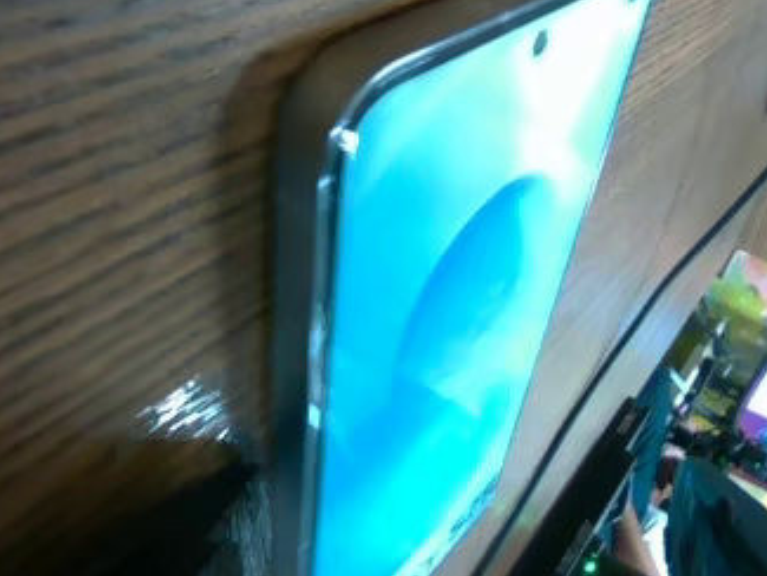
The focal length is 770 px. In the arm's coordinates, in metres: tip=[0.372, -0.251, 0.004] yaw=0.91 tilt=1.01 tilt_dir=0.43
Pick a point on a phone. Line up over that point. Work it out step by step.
Phone: pixel (449, 112)
Going straight down, the gripper lands at: (369, 433)
Error right in the image ≈ 0.019 m
Error up in the image ≈ 0.041 m
Image right, in the arm's axes = (cos(yaw), sin(yaw)) = (cos(0.91), sin(0.91)) = (0.614, 0.790)
Image up, in the arm's axes = (-sin(yaw), cos(yaw)) = (-0.790, 0.614)
Move = error right × image right + error up × image up = 0.019 × (0.614, 0.790) + 0.041 × (-0.790, 0.614) = (-0.021, 0.040) m
Goal = tip + move = (0.372, -0.251) + (-0.021, 0.040) = (0.351, -0.211) m
Distance to move = √((-0.021)² + 0.040²) = 0.045 m
Lined up before the move (within 0.02 m)? 0.045 ≥ 0.02, so no
